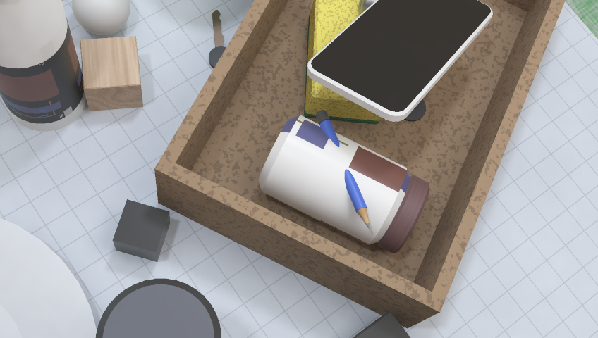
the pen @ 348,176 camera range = 51.0 cm
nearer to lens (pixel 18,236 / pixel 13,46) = pixel 13,46
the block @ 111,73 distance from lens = 53.8 cm
